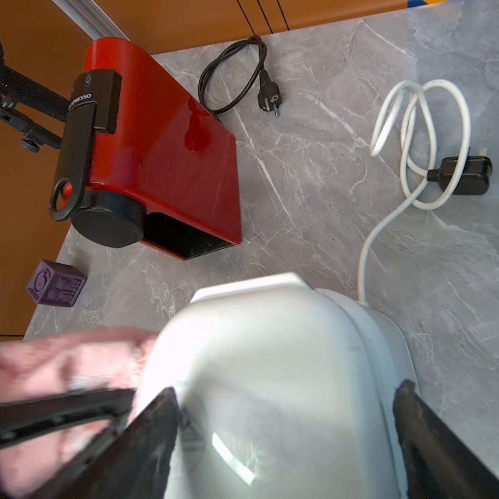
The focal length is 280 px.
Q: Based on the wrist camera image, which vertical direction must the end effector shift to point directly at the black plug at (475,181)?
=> up
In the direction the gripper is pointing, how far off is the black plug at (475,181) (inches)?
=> approximately 8.5 inches
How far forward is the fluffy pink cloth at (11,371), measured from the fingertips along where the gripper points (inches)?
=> approximately 0.9 inches
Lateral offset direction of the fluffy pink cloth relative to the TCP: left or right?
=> left
